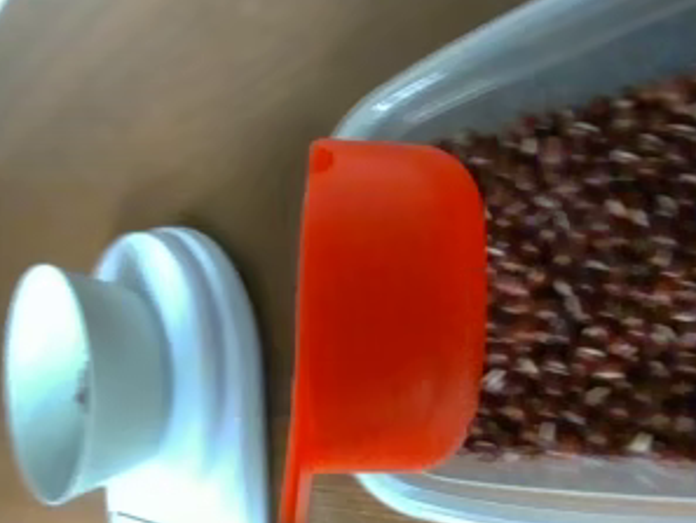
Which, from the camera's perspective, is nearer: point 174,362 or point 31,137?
point 174,362

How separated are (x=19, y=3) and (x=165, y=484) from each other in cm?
51.8

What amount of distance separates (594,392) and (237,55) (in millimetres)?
281

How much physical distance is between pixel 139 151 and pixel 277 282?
0.181 m

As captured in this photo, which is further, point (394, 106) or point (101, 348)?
point (101, 348)

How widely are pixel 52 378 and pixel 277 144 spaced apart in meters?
0.188

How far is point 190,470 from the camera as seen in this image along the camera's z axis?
36.4 cm

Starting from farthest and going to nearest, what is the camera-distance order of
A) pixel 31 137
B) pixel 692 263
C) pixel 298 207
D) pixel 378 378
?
pixel 31 137, pixel 298 207, pixel 692 263, pixel 378 378

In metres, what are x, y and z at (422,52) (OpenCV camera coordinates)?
(0.029, -0.081, 0.305)

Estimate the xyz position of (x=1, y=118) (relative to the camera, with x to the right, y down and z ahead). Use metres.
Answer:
(-0.341, -0.140, 0.736)

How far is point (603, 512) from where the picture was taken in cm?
15.8

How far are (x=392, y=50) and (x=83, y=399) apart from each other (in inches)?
10.23

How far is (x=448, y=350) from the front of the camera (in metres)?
0.102

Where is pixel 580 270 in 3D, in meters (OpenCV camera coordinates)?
(0.060, 0.003, 0.201)

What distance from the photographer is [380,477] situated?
0.676 feet

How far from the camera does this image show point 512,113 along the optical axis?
20.5cm

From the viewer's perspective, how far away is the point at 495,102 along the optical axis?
20.1 cm

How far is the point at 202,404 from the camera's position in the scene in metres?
0.351

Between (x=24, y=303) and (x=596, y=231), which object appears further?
(x=24, y=303)

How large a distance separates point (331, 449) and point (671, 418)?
0.115 metres

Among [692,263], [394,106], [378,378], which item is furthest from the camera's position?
[394,106]

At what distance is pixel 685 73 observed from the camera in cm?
18.1

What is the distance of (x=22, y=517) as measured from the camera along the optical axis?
658mm
